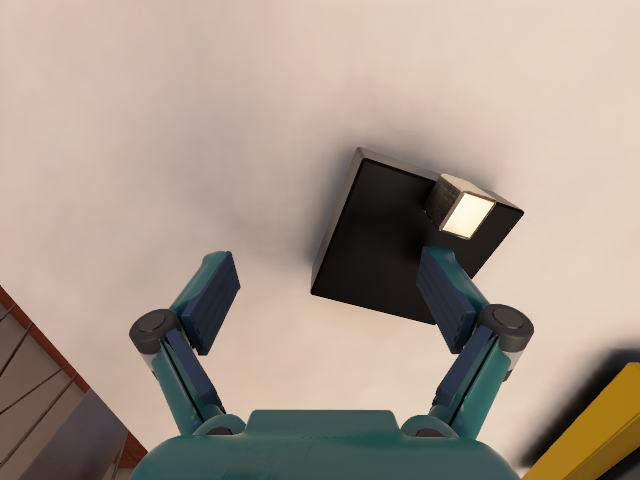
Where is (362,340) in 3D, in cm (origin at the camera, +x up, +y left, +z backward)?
(-9.0, -3.8, -22.8)

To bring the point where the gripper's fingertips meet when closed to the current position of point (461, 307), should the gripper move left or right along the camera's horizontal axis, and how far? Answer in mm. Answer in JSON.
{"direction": "right", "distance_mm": 48}

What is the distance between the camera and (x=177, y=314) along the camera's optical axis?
0.098 metres

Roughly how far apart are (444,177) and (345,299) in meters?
0.091

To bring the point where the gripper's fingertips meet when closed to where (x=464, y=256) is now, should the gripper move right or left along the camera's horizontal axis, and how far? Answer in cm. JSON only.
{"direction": "right", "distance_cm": 7.8}

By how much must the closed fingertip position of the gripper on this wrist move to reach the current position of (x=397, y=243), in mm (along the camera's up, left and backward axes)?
(12, -40, -5)

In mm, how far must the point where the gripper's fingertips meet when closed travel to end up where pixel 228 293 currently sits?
51

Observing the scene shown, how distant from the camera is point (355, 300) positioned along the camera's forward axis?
163mm

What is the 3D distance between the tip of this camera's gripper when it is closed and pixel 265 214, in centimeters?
5.9

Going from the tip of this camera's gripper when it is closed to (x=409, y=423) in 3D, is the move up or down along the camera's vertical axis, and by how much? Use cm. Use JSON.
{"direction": "down", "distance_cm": 2.9}

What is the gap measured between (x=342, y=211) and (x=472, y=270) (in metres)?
0.086

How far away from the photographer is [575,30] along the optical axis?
4.57 inches

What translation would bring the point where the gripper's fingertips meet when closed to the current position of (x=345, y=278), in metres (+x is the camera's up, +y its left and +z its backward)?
(-0.009, -0.012, -0.019)

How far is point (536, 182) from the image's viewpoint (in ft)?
0.499

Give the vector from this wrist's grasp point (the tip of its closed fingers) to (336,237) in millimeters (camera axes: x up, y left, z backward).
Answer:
(16, -6, -4)

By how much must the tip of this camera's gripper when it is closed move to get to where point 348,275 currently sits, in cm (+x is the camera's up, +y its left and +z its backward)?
(-0.7, -1.4, -1.7)

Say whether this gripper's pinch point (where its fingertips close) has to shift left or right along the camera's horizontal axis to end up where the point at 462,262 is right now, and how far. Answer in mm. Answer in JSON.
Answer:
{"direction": "right", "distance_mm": 79}

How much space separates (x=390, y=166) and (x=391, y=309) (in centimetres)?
9.3

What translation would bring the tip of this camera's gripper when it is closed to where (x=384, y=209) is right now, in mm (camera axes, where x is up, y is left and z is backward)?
(30, -30, 5)

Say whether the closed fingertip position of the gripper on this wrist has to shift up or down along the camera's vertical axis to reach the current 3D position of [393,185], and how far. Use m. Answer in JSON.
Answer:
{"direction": "up", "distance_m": 0.041}
